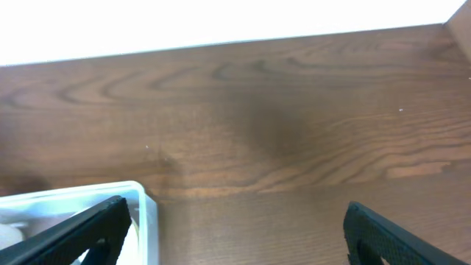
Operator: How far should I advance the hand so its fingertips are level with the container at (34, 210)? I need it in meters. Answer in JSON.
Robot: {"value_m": 0.206}
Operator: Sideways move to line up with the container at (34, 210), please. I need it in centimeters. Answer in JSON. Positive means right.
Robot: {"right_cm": -30.6}
